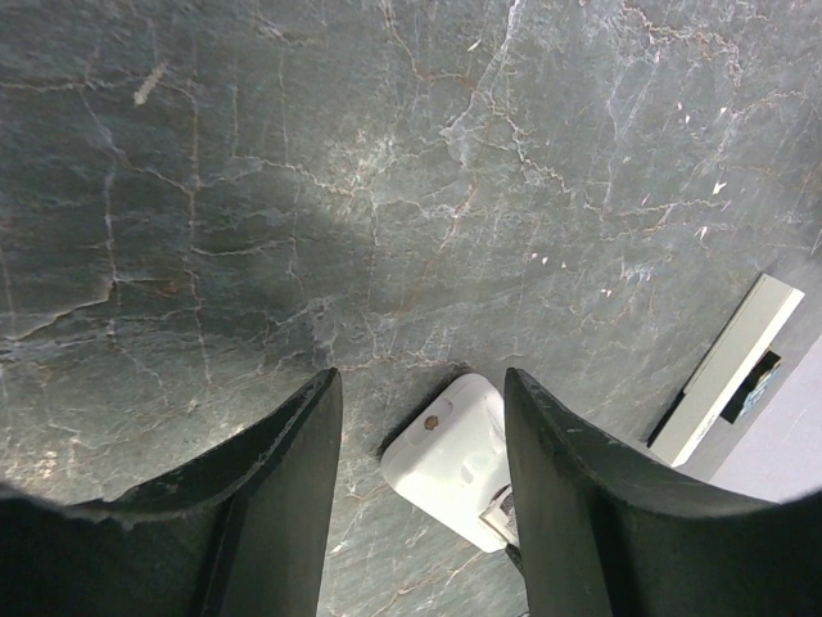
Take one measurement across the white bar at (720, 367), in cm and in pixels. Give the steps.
Real size ~ 2.9 cm
Edge pixels: (705, 357), (741, 382)
Apparent size = sqrt((741 - 705)**2 + (382 - 357)**2) = 44 px
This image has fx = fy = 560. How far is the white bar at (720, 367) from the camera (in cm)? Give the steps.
Distance = focal length * real size / apparent size = 560 * 2.9 / 44 = 36.9 cm
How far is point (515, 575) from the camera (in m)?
0.388
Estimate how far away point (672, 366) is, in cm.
35.9
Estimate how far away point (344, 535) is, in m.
0.208
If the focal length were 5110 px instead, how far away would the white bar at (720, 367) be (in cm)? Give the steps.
Distance = focal length * real size / apparent size = 5110 * 2.9 / 44 = 336.8 cm
